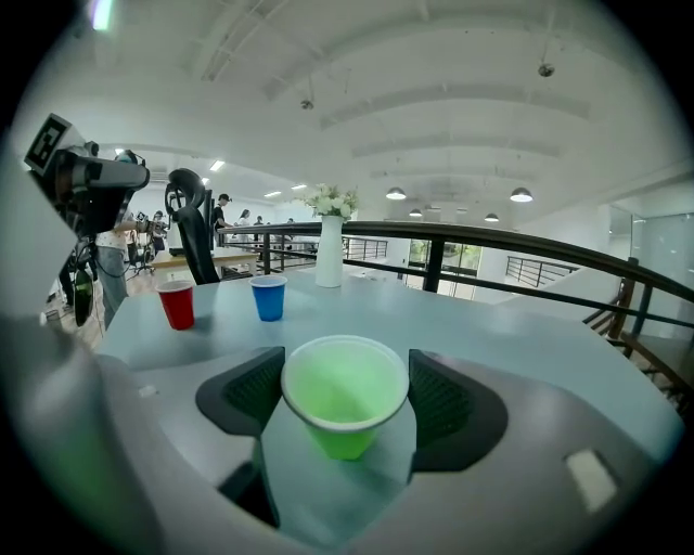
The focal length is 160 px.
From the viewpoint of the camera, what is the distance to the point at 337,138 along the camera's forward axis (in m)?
3.489

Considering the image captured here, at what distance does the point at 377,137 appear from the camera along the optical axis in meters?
3.309

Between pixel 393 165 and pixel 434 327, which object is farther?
pixel 393 165

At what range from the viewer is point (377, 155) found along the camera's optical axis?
401.9 cm

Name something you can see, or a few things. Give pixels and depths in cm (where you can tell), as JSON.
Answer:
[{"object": "green cup", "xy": [344, 404]}, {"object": "blue cup", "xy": [268, 297], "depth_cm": 27.9}, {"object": "red cup", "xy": [176, 305]}]

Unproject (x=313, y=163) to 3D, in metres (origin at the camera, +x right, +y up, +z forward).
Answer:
(-0.767, 2.557, 3.366)

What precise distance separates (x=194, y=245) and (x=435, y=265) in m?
0.961

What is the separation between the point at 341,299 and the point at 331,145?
451.0 cm

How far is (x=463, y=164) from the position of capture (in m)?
3.341

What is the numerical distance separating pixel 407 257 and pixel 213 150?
695.2 cm

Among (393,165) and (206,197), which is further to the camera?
(393,165)

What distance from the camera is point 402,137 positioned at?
10.323ft

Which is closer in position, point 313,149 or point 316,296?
point 316,296

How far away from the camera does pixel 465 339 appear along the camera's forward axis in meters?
0.266

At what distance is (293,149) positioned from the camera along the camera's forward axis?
284.4 cm

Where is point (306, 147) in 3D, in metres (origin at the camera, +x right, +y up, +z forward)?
(-0.896, 2.764, 3.058)

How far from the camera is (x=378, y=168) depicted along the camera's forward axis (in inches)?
180.85

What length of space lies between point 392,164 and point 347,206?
4.976 m
